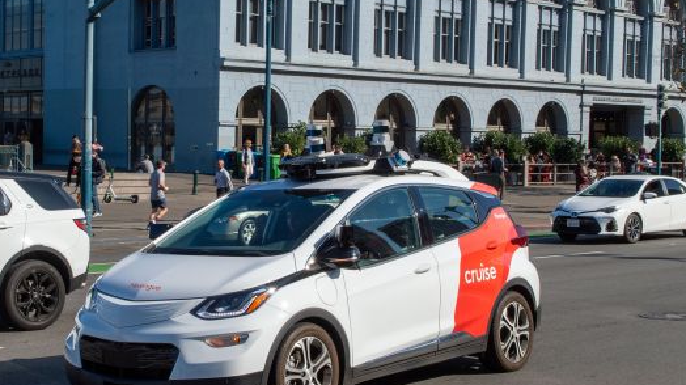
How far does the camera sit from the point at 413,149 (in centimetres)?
4963

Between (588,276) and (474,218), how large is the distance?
8383 mm

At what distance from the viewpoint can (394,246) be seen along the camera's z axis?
26.4 ft

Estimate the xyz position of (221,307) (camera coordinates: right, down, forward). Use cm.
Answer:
(-77, 73, 681)

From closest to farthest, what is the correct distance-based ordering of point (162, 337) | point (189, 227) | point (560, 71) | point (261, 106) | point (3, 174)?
point (162, 337)
point (189, 227)
point (3, 174)
point (261, 106)
point (560, 71)

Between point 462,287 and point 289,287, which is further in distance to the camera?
point 462,287

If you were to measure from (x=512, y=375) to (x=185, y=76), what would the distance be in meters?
35.9

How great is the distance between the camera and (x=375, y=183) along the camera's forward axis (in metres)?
8.16

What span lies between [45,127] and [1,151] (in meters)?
13.9

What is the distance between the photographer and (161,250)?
785 centimetres

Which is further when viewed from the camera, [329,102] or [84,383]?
[329,102]

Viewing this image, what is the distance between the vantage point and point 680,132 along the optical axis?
215ft

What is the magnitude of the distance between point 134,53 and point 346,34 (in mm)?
9242

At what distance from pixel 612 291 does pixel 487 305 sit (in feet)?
22.0

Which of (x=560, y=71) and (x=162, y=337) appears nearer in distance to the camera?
(x=162, y=337)

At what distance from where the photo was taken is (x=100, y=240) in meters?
22.9

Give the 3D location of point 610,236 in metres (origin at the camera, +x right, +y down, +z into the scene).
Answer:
(5.89, 0.97, 24.06)

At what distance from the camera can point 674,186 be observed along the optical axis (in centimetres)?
2580

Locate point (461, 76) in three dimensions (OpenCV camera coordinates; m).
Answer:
(5.63, -5.51, 51.75)

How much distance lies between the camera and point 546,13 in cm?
5659

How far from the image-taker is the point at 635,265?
18867mm

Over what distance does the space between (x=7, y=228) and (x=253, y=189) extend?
3.88m

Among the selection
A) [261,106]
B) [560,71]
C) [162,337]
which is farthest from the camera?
[560,71]
